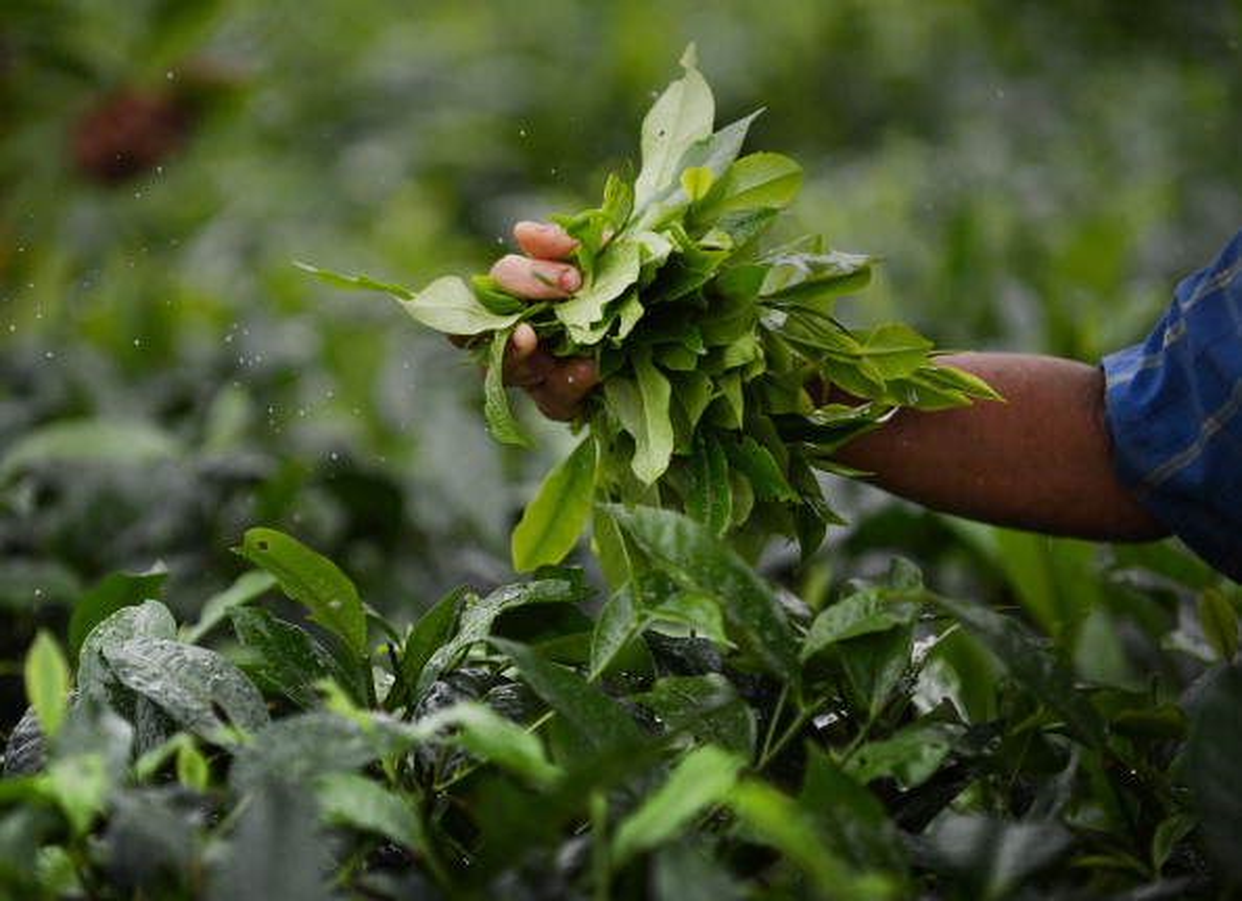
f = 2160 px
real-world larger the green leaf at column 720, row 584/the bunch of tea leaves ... The bunch of tea leaves.
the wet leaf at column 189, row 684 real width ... 3.2 cm.
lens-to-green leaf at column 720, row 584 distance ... 86.8 cm.
